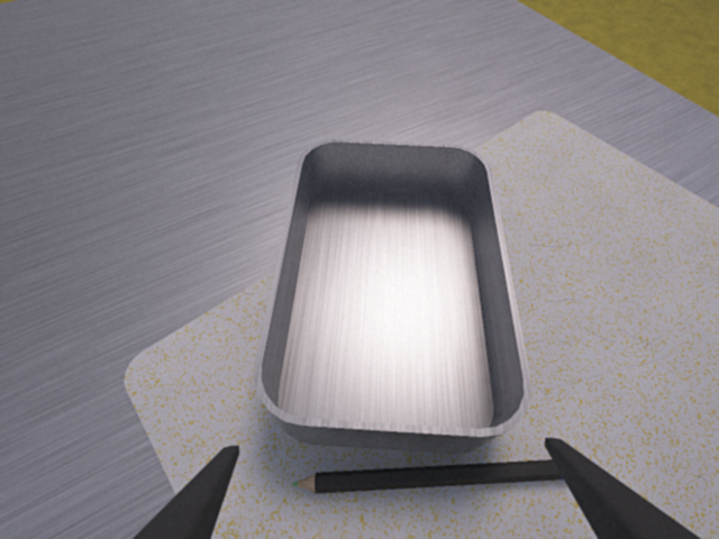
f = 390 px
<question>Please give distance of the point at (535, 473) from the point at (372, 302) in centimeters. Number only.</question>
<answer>12</answer>
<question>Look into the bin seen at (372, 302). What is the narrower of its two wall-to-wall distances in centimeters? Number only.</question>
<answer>11</answer>
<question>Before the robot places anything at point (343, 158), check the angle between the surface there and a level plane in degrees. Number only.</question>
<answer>90</answer>
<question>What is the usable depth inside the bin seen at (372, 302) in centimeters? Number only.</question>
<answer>4</answer>
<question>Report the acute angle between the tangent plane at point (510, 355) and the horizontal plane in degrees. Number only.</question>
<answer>90</answer>
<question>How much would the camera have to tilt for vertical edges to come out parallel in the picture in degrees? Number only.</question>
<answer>57</answer>
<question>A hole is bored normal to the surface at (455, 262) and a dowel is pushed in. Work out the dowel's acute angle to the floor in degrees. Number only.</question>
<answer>90</answer>
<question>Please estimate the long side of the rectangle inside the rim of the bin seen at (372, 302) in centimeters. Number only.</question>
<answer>17</answer>
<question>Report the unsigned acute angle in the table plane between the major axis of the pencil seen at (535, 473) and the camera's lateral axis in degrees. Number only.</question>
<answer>3</answer>
